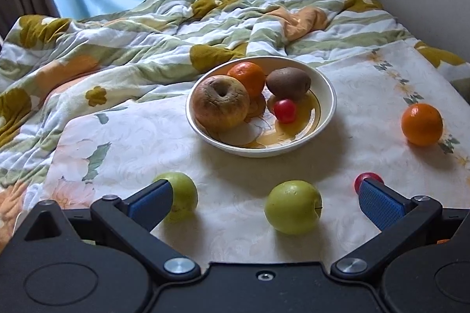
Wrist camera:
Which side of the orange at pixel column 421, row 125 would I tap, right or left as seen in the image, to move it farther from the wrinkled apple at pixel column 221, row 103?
Left
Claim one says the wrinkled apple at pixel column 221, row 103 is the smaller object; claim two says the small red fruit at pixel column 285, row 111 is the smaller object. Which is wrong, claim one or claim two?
Claim one
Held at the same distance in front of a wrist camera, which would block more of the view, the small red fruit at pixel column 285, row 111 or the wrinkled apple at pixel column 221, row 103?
The wrinkled apple
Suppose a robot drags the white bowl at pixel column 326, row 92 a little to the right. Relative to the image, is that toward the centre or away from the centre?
Away from the centre
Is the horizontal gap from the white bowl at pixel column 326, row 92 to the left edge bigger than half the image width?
Yes
